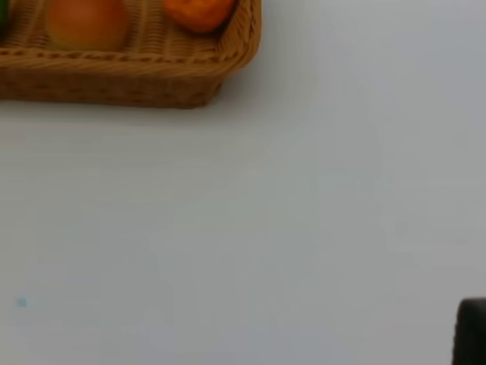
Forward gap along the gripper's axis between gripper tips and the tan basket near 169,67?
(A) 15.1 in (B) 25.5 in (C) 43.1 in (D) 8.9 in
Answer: (A) 15.1 in
